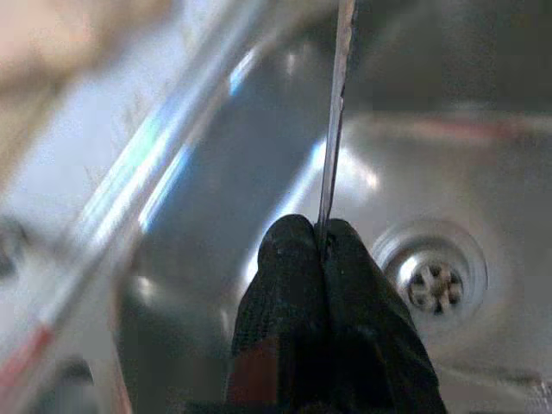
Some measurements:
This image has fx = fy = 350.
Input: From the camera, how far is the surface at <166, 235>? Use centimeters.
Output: 36.2 centimeters or so.
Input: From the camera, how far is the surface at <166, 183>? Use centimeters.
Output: 36.0 centimeters or so.
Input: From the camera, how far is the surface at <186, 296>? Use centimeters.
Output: 36.2 centimeters or so.
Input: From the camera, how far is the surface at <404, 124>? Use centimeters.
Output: 37.5 centimeters or so.
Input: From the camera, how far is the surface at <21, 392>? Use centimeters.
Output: 36.1 centimeters or so.
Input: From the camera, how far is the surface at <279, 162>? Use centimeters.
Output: 41.2 centimeters or so.
